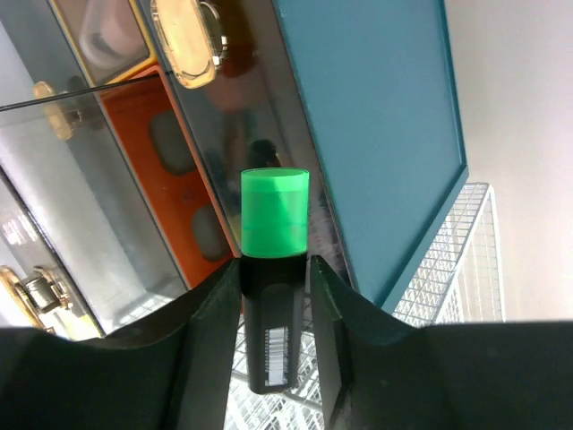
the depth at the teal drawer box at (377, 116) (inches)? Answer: 7.5 inches
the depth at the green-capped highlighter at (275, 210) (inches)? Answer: 5.0 inches
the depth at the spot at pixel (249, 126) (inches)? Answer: 6.4 inches
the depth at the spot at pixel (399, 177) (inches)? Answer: 8.5 inches
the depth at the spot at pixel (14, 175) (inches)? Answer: 10.0 inches
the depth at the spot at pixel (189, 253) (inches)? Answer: 10.6 inches
